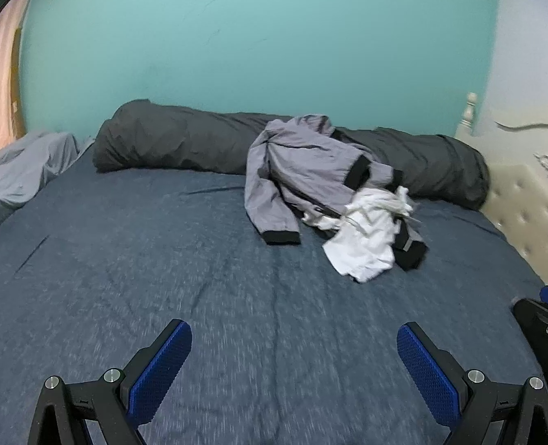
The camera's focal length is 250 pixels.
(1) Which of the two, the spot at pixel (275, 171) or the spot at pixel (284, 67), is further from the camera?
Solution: spot at pixel (284, 67)
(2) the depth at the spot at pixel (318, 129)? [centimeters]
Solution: 88.2
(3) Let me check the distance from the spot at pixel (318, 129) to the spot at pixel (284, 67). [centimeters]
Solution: 38.8
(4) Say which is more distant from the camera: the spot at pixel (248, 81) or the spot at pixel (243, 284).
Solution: spot at pixel (248, 81)
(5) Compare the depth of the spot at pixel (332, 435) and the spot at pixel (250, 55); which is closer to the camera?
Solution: spot at pixel (332, 435)
